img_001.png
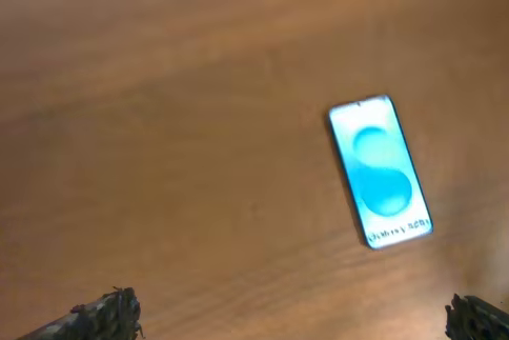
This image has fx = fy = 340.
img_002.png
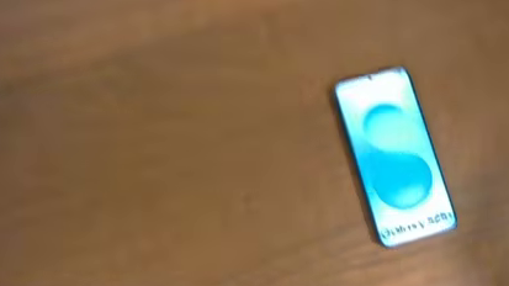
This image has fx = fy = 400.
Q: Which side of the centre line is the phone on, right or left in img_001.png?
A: right
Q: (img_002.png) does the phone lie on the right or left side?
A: right
